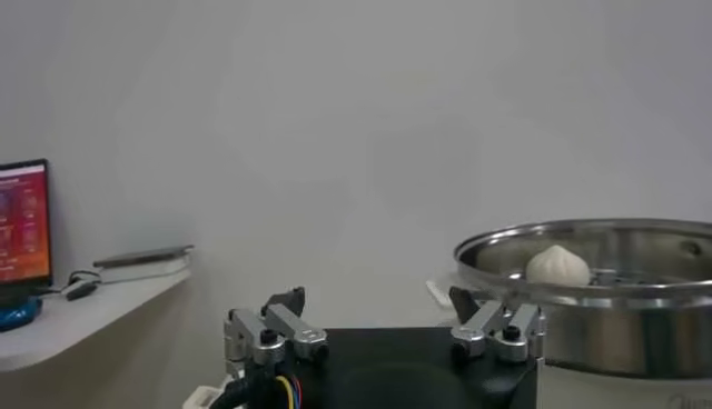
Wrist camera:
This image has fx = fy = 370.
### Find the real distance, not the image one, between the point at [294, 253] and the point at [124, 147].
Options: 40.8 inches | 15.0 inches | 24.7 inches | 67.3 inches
15.0 inches

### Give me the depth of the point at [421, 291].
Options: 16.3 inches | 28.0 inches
28.0 inches

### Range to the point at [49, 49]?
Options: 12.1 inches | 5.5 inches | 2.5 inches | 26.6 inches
26.6 inches

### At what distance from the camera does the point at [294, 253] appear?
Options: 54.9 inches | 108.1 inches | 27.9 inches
27.9 inches

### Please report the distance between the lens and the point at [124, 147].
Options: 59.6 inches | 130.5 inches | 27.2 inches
27.2 inches

